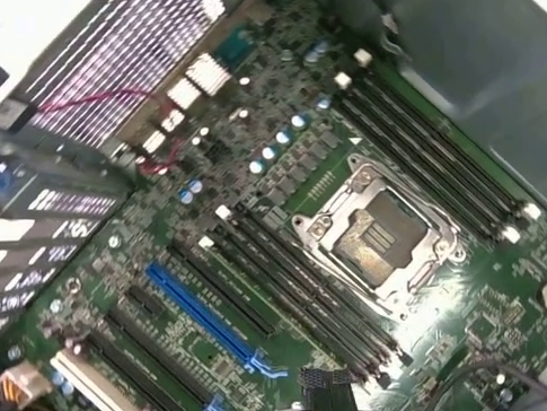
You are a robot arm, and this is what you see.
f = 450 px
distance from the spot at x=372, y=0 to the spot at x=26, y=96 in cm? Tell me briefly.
I'd say 18.3 centimetres.
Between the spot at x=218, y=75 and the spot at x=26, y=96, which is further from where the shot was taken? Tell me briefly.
I'd go with the spot at x=218, y=75.
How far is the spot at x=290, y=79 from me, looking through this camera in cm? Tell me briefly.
Its depth is about 30.5 centimetres.
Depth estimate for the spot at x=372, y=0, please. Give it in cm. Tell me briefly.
It's roughly 24.9 centimetres from the lens.
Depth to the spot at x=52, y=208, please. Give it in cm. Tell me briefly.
The spot at x=52, y=208 sits about 23.2 centimetres away.
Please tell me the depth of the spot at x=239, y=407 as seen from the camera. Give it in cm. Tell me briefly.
It's 29.4 centimetres away.
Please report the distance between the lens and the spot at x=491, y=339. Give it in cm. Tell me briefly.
Approximately 28.6 centimetres.
